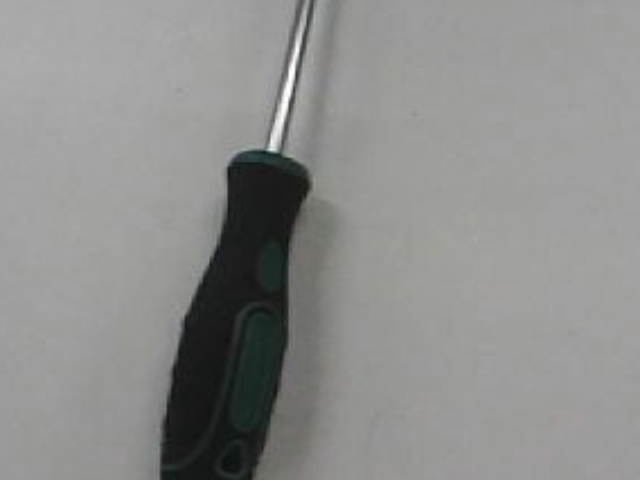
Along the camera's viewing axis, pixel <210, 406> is 31.4 centimetres out.
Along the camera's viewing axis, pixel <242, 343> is 32.2 centimetres out.
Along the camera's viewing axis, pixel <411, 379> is 33.7 centimetres out.
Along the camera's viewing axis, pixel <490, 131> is 35.9 centimetres out.
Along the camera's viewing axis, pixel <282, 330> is 33.4 centimetres out.
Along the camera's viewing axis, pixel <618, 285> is 33.4 centimetres out.
